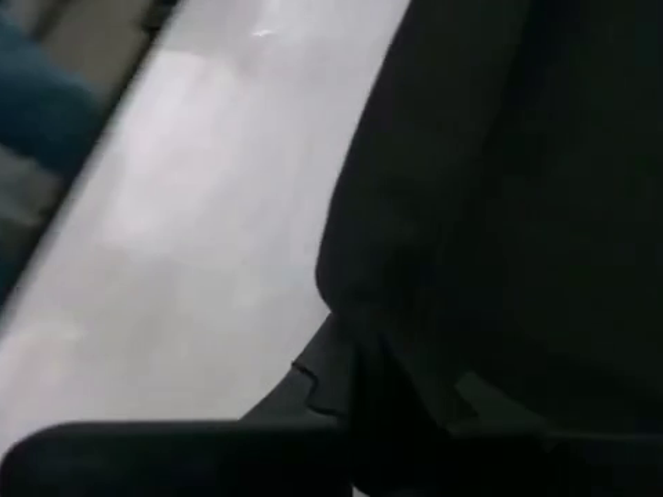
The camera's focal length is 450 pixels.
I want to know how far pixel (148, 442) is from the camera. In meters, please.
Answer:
0.036 meters
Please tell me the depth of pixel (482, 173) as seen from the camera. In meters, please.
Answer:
0.138 meters
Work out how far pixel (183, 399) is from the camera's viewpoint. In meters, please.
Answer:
0.129 meters
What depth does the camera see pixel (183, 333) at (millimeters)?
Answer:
136 millimeters
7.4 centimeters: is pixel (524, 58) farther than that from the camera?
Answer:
yep
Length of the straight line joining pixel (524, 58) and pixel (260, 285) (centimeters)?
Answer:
11.2 centimeters
